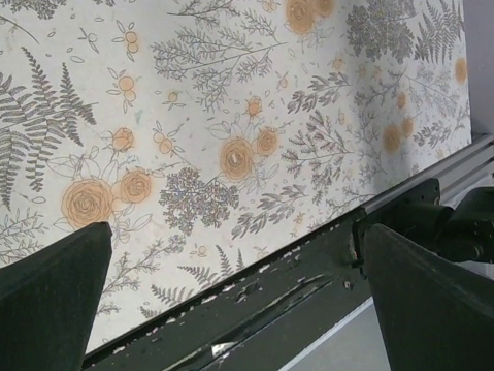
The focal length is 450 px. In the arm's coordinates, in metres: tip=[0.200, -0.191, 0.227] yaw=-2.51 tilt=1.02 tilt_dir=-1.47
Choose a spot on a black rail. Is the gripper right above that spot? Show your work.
Black rail: pixel (269, 303)
Where the gripper would land: (48, 187)
Error right in the picture: about 0.220 m
Error up in the picture: about -0.133 m
Picture right, in the arm's axes = (cos(yaw), sin(yaw)) = (cos(-2.51), sin(-2.51)) = (-0.807, -0.590)
Picture up, in the arm's axes = (-sin(yaw), cos(yaw)) = (0.590, -0.807)
Move = error right * picture right + error up * picture up = 0.220 * (-0.807, -0.590) + (-0.133) * (0.590, -0.807) = (-0.256, -0.022) m
Goal = tip + move = (0.200, -0.191) + (-0.256, -0.022) = (-0.056, -0.213) m
Distance to move = sqrt((-0.256)^2 + (-0.022)^2) = 0.257 m
Lined up (within 0.02 m)? 0.257 >= 0.02, so no
